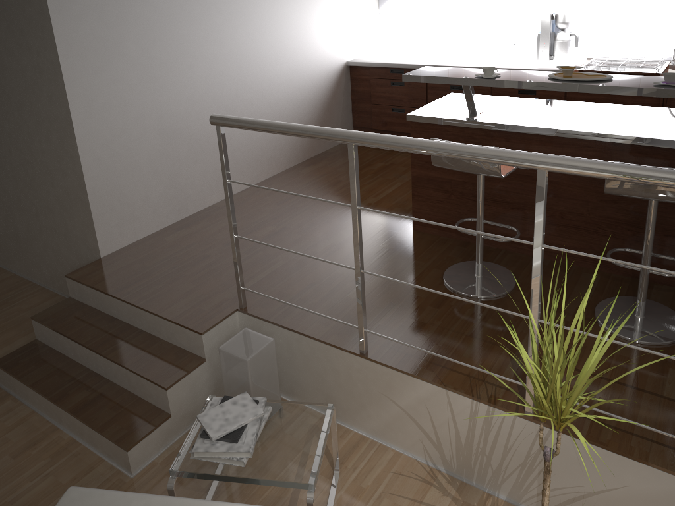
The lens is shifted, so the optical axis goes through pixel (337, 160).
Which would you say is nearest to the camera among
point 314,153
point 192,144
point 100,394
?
point 100,394

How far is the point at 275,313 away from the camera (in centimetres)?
298

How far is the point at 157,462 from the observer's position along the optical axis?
2676 millimetres

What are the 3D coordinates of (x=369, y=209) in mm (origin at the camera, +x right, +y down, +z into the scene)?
(132, 203, 2383)

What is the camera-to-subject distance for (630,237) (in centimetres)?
305

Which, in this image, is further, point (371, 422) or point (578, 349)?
point (371, 422)

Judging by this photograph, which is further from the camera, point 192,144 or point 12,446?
point 192,144

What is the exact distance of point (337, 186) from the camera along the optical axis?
15.4 feet

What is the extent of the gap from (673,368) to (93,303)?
119 inches

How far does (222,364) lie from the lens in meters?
2.71

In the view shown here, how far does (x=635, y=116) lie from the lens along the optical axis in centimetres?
323

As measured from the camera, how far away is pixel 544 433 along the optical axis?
2.18 metres

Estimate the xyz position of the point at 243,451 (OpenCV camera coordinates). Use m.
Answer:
(-0.35, 1.07, 2.13)

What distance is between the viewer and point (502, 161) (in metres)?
1.96

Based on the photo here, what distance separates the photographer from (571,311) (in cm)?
285

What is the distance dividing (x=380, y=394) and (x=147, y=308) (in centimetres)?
133

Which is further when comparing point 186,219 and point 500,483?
point 186,219

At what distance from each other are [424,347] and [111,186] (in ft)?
7.36

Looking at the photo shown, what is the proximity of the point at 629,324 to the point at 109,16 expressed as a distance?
3.32 m

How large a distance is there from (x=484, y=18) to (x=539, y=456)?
416 cm

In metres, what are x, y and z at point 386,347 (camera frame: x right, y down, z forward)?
(0.23, 0.86, 2.66)

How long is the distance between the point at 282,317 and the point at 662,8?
3925 millimetres

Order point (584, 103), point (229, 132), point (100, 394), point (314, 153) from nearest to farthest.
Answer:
1. point (100, 394)
2. point (584, 103)
3. point (229, 132)
4. point (314, 153)
